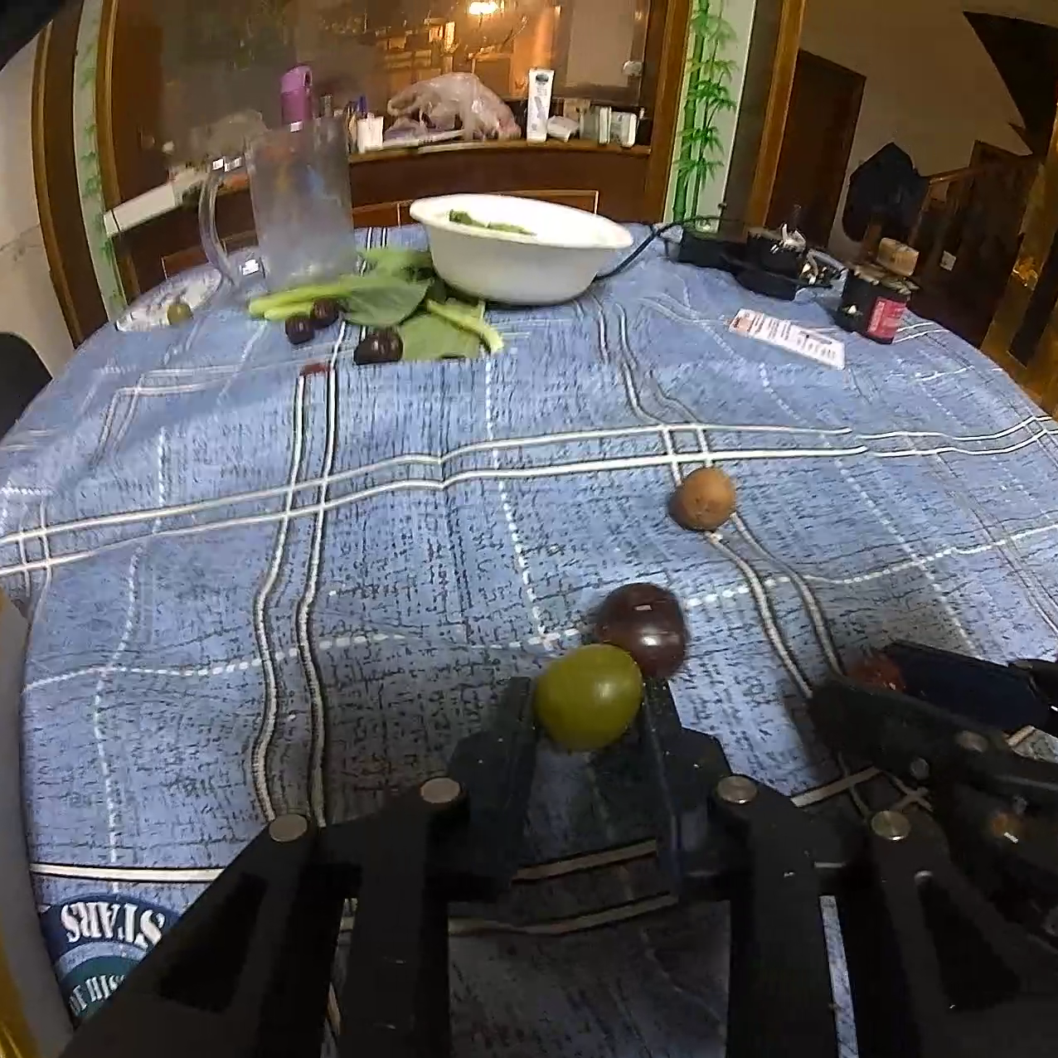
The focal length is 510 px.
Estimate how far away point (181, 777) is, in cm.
9.8
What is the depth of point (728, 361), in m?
0.272
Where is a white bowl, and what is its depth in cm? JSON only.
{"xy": [555, 264], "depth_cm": 26.3}
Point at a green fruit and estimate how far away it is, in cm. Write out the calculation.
Pixel: (588, 697)
Edges: (566, 655), (615, 739)
Size in the image = √((615 − 566)² + (739 − 655)²) = 97 px
Real size ≈ 2.2 cm
Depth = focal length × real size ÷ size in the image = 510 × 2.2 ÷ 97 = 11.6 cm
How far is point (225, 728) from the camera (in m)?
0.111
